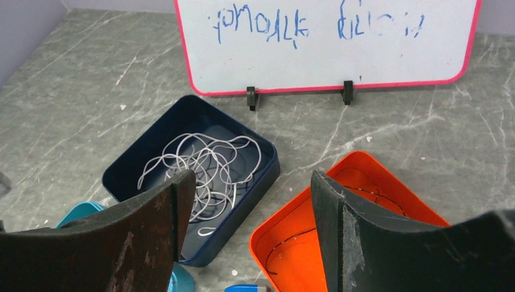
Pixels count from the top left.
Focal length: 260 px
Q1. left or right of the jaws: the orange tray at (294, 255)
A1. Right, no doubt.

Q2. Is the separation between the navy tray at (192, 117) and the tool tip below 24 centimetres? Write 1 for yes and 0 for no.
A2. 0

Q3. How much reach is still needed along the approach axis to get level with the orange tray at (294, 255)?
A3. 1.0 inches in the pointing direction.

